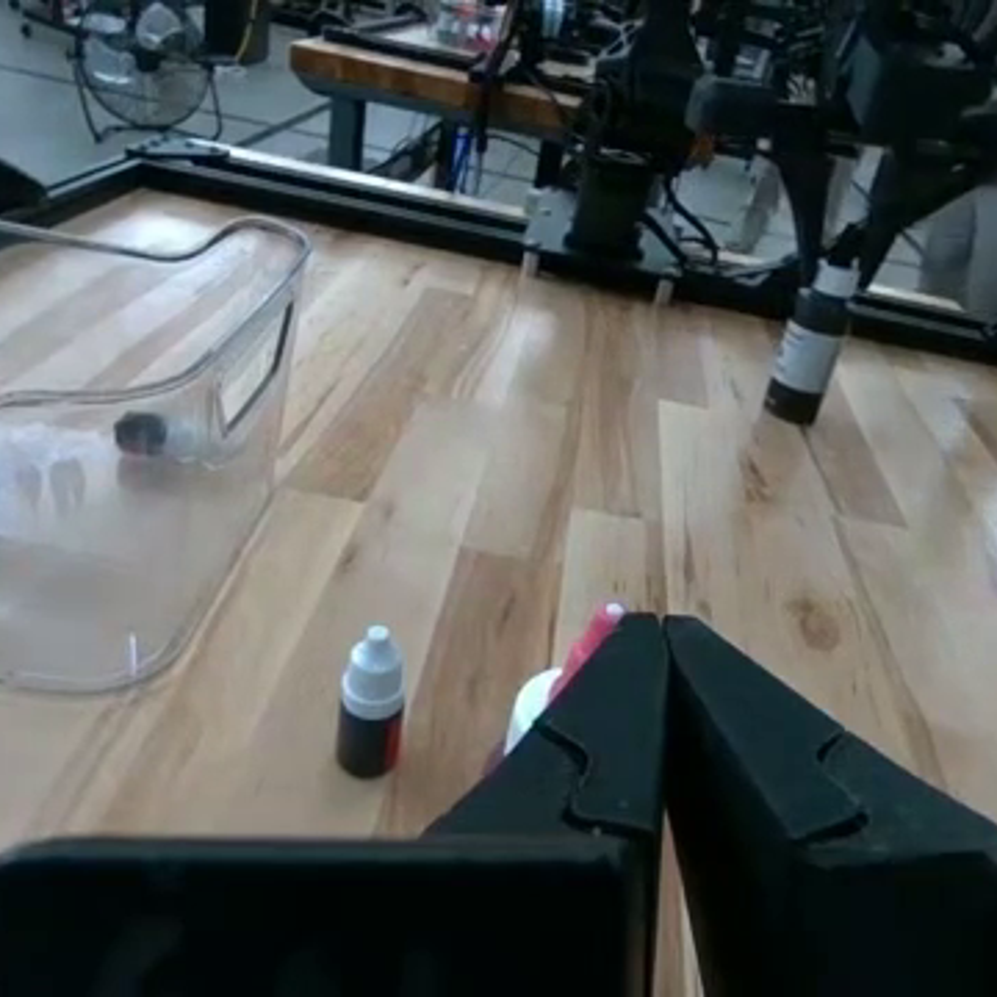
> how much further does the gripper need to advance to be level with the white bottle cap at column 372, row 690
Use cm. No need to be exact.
Approximately 13 cm.
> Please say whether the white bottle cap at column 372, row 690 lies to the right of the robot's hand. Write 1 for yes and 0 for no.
0
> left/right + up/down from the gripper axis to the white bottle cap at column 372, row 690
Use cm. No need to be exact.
7 cm to the left, 8 cm down.
